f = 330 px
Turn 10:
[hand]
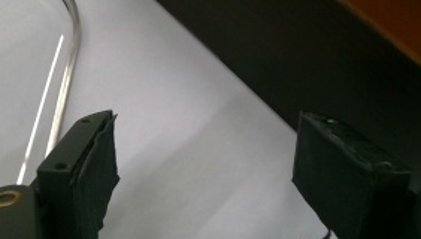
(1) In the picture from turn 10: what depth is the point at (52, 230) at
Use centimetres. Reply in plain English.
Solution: It's about 6.5 cm away.
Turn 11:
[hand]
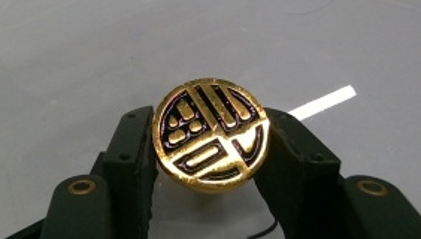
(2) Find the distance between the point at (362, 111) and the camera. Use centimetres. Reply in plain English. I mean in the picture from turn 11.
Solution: 13.9 cm, roughly.
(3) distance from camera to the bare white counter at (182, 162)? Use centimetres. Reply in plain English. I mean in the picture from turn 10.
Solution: 13.0 cm, roughly.
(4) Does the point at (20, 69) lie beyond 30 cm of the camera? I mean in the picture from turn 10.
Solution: No.
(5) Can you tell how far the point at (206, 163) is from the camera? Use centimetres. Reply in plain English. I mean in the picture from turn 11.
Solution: 8.6 cm, roughly.
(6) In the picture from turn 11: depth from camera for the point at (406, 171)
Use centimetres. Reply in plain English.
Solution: 13.0 cm.
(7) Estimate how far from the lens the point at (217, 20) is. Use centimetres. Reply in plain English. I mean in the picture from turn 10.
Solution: About 13.1 cm from the camera.
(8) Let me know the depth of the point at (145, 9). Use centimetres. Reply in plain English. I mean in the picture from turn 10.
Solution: It's 15.4 cm away.
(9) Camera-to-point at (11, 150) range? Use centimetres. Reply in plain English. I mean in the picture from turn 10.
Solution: I'd estimate 11.9 cm.
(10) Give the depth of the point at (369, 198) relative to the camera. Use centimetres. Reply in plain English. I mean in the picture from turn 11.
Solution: Somewhere near 6.9 cm.
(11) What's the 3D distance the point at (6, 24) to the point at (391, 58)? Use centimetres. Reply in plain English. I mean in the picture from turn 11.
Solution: It's about 17.8 cm.
